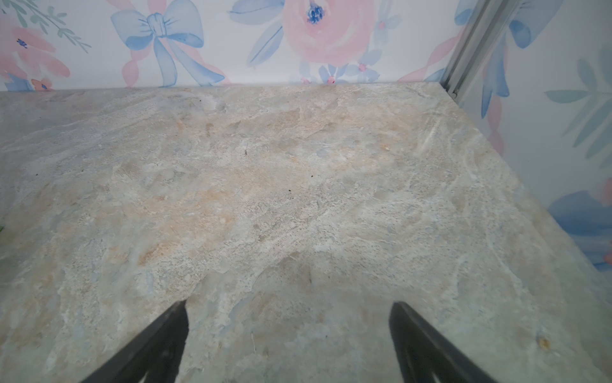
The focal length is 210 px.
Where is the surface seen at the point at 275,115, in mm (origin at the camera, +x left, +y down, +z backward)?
(21, -106, -320)

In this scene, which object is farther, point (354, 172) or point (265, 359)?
point (354, 172)

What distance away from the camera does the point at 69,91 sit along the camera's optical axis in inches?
14.84

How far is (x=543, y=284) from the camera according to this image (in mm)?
171

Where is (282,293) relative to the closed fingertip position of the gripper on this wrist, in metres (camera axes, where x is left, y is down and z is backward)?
(0.005, 0.026, -0.077)

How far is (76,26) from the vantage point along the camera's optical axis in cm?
34.7

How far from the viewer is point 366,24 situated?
34.4cm

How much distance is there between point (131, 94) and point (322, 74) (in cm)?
33.5

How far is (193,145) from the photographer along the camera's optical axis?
28.2 centimetres

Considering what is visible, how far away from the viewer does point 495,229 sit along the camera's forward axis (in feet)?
0.655

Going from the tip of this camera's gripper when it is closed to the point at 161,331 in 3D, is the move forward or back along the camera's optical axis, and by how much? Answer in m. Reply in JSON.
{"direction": "back", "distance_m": 0.019}

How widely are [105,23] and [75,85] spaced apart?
0.485ft

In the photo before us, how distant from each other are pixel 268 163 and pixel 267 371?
0.185 metres

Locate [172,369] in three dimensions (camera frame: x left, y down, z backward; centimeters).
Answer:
(4.4, 6.3, -8.1)

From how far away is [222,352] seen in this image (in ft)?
0.490

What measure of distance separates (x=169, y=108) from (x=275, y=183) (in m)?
0.227

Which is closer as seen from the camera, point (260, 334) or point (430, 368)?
point (430, 368)

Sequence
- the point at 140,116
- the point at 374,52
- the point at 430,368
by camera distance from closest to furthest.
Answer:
1. the point at 430,368
2. the point at 140,116
3. the point at 374,52

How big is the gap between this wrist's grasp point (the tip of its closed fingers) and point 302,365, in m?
0.077

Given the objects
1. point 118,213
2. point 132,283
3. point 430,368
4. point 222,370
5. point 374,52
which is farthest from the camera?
point 374,52

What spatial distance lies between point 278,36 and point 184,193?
0.289 meters

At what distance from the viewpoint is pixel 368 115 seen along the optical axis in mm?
313

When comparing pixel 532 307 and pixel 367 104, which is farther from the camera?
pixel 367 104

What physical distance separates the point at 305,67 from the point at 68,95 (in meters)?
0.415

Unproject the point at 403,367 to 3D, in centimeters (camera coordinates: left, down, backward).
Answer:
(-4.5, 6.5, -8.4)

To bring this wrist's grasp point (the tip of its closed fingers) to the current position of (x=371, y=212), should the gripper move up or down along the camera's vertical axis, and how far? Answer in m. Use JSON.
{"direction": "up", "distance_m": 0.030}

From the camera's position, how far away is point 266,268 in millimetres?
183
